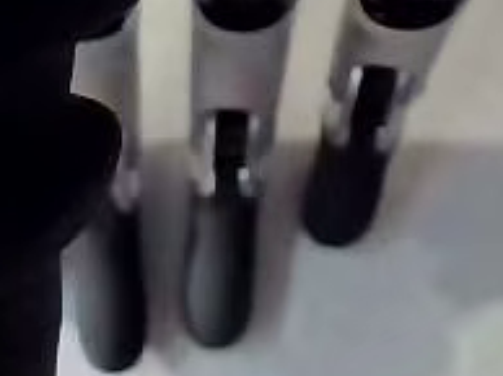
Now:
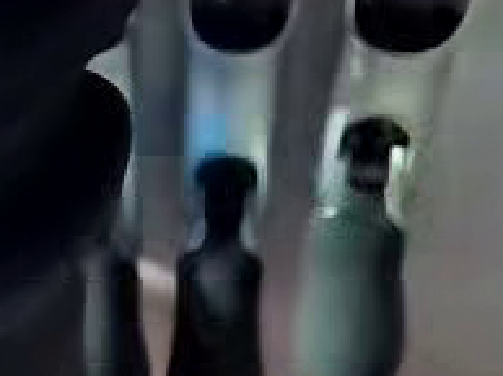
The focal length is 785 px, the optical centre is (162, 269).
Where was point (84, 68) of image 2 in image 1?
on the gripper
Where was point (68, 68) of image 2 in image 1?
on the gripper
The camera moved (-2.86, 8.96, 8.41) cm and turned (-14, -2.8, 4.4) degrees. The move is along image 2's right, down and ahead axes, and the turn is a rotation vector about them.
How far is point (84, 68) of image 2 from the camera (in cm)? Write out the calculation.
Same point in image 1: it moves with the camera, so can't triangulate
Depth by eye ≈ 7.2 cm
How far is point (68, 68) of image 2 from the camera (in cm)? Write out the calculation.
Same point in image 1: it moves with the camera, so can't triangulate
Depth by eye ≈ 6.8 cm
